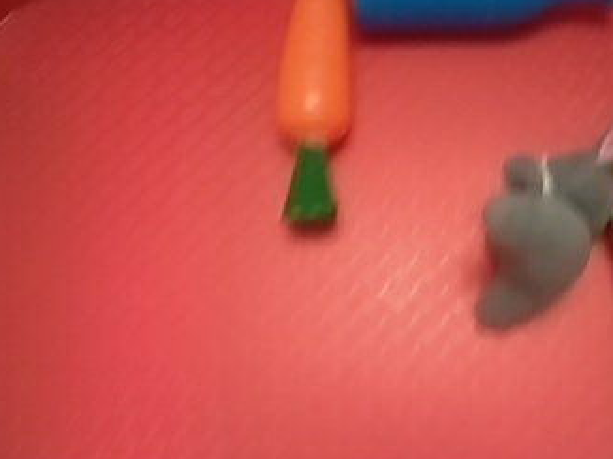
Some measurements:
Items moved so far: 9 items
How far back from the lens is the point at x=593, y=347? No need to be exact. Answer: 0.23 m
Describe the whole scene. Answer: A slightly blurry view looks down on a red, textured surface. An orange toy carrot with a green end lies near the top, beside part of a blue object. A soft-looking grey object sits at the right side, partly out of view.
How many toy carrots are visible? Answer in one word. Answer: One
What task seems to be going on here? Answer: The robot seems to be picking up or sorting small toy-like objects from a red surface.
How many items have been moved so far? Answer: 9 items
So how far away from us is the carrot seen at x=316, y=51 in this picture? No need to be exact. Answer: 0.26 m
